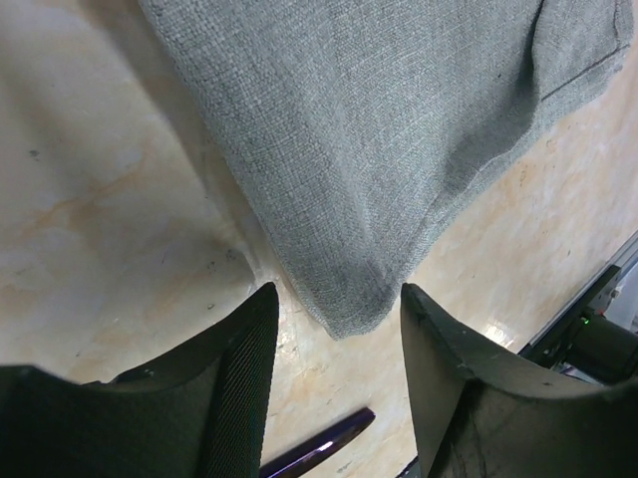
[request] What depth would a depth sensor at the camera report for pixel (478, 387)?
a) 6.4 cm b) 10.9 cm c) 18.5 cm
[reply] a
[request] Camera distance of pixel (219, 38)?
a) 19.8 cm b) 10.4 cm
[reply] b
[request] What is the Euclidean distance between pixel (425, 203) and pixel (478, 387)?
a) 3.5 cm b) 6.7 cm c) 13.0 cm d) 1.8 cm
[reply] c
[request] I want to know how far pixel (425, 203) is from the camera.
a) 18.7 cm b) 41.1 cm
[reply] a
[request] Judge whether pixel (492, 312) lies more than 50 cm away from the camera.
a) Yes b) No
[reply] b
[request] Which is closer to where the photo was taken from, pixel (520, 297) or pixel (271, 178)?
a) pixel (520, 297) b) pixel (271, 178)
[reply] b
[request] For this image, determine the depth of pixel (77, 224).
a) 22.3 cm b) 11.2 cm c) 15.8 cm
[reply] b
[request] In three-dimensional space, how far apart are pixel (271, 178) and pixel (520, 297)?
a) 28.2 cm b) 46.8 cm
[reply] a
